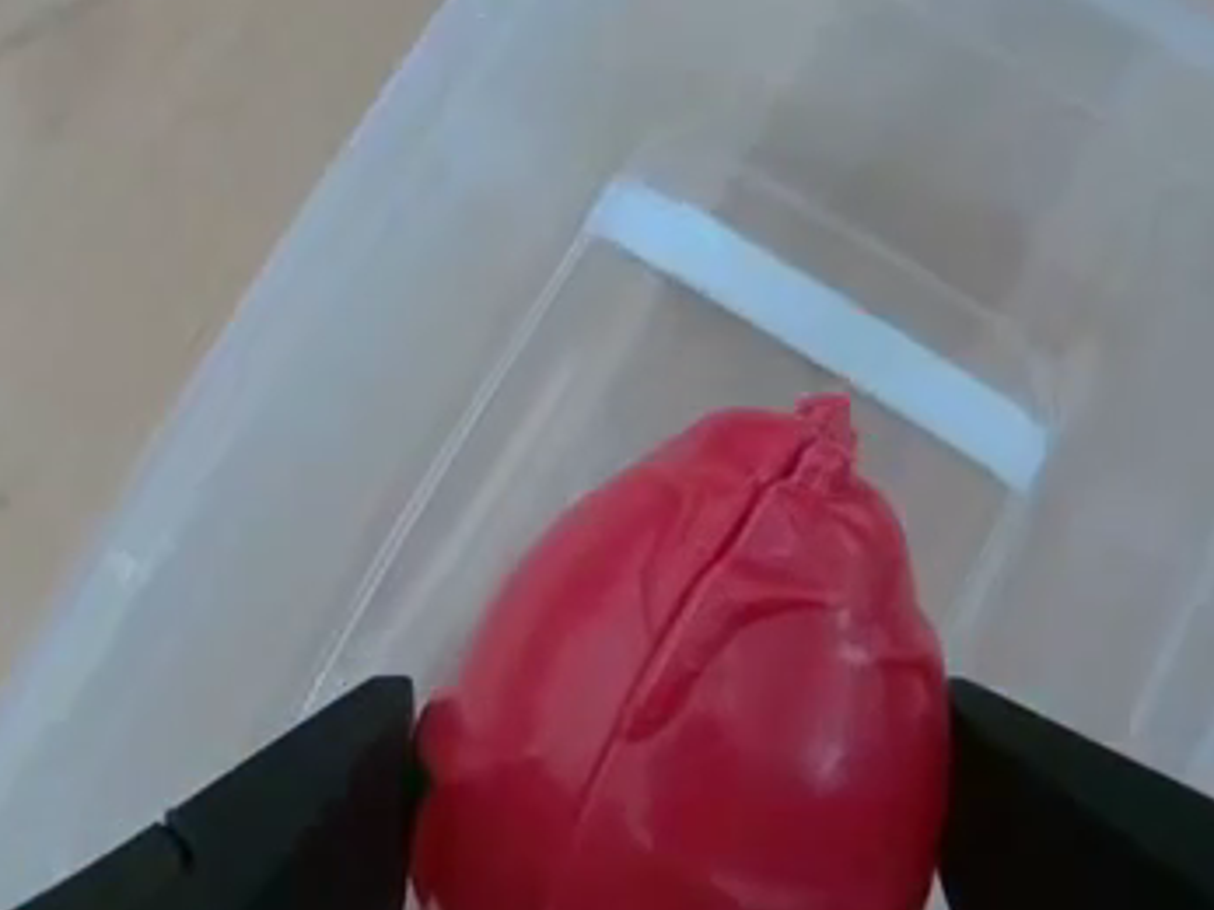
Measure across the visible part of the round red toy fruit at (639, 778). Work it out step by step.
Actual size: about 4.2 cm
Edges: (428, 778), (946, 778)
Size in pixels = 946 - 428 = 518 px
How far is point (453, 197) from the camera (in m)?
0.179
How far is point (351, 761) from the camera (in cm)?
8.5
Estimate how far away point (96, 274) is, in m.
0.173
